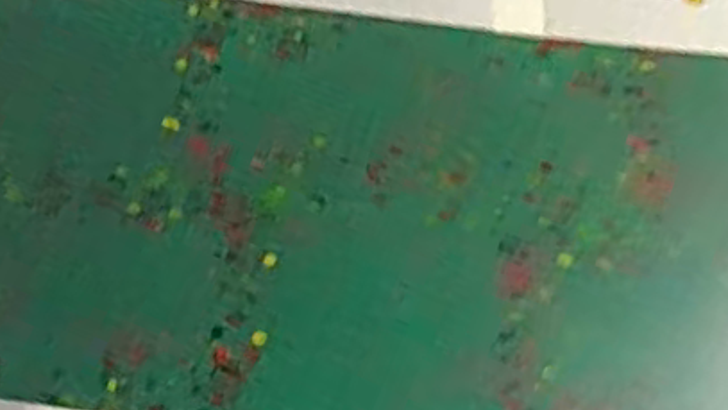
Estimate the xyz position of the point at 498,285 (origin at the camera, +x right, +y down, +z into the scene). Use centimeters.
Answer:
(9.1, 5.4, 71.4)

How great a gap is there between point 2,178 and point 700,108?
0.525 m

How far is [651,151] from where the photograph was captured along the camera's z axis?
785 millimetres

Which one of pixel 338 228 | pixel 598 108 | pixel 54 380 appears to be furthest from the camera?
pixel 598 108

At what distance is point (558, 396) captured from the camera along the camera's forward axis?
682 mm

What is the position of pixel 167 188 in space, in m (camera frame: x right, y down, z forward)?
(-0.139, -0.012, 0.728)

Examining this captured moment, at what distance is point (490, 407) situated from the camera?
0.675 m

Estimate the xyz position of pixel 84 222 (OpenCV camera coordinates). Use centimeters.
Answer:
(-18.9, 1.2, 69.7)

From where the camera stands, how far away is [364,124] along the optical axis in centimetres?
77.2

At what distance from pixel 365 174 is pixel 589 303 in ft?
0.582

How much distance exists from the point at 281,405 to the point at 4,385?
0.563ft

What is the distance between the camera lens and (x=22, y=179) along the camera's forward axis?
69.8 centimetres

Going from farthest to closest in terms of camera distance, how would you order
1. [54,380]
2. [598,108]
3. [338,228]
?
1. [598,108]
2. [338,228]
3. [54,380]

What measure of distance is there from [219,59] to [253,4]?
6.1 centimetres

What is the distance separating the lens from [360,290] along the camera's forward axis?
0.698 meters

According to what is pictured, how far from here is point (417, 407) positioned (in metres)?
0.670

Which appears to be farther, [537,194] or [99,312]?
[537,194]

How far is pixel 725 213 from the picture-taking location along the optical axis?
761 mm

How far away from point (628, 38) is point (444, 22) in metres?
0.154

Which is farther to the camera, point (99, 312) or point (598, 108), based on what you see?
point (598, 108)

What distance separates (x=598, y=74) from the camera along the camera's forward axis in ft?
2.698

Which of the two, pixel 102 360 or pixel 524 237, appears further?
pixel 524 237

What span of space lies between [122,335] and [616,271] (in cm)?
33.7
